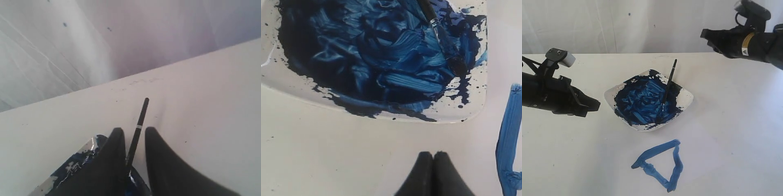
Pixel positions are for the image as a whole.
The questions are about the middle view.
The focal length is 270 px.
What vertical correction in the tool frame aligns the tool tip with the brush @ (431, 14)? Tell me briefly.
Estimate: 0.055 metres up.

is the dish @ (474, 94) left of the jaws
nope

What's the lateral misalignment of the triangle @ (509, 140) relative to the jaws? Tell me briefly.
It's 0.085 metres to the right.

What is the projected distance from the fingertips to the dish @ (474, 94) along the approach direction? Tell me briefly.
0.169 metres.

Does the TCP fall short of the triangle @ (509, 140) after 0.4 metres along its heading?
nope

